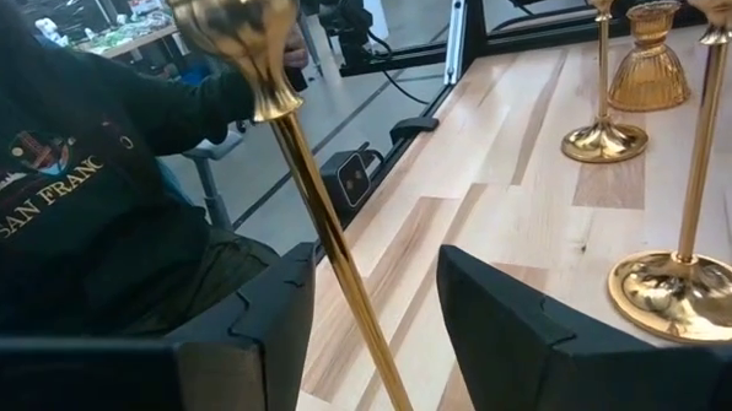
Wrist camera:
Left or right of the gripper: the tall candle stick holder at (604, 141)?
Right.
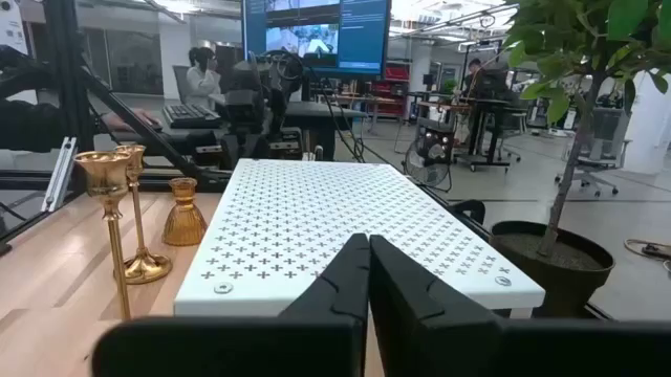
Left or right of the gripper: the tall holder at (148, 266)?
Left.
